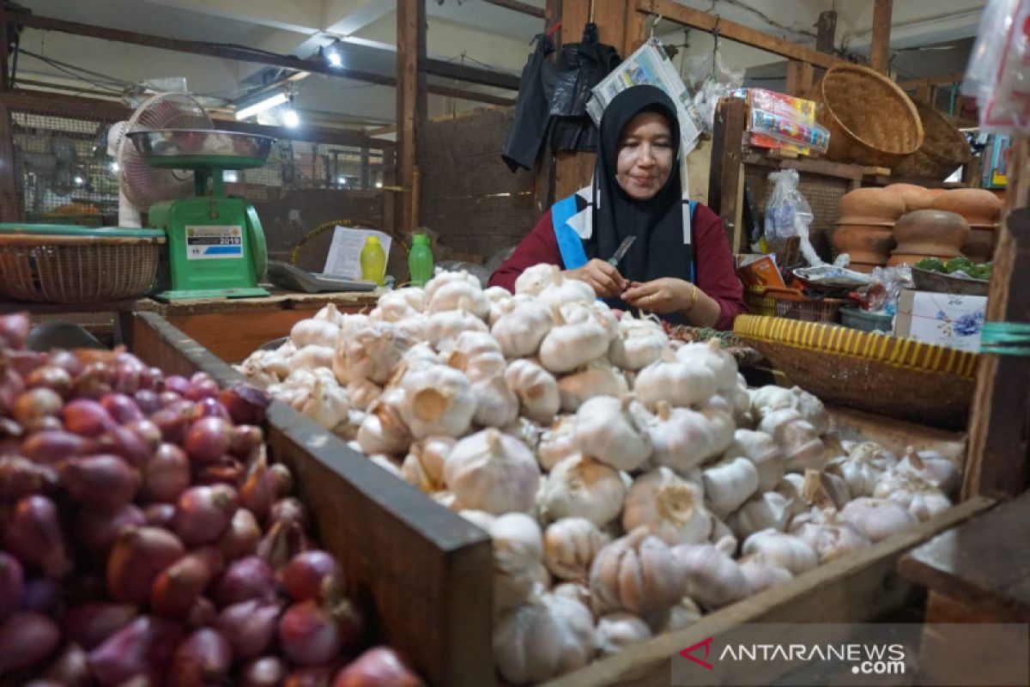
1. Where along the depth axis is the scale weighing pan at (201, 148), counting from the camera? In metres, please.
The depth is 1.890 metres.
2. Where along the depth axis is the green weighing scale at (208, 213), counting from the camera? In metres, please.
The depth is 2.012 metres.
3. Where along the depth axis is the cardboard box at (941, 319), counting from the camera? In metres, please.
The depth is 1.957 metres.
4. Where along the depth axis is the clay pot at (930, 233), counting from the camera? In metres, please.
The depth is 2.427 metres.
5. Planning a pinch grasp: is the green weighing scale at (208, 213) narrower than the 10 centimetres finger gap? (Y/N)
N.
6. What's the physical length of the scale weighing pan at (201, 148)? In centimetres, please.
My estimate is 29.8 centimetres.
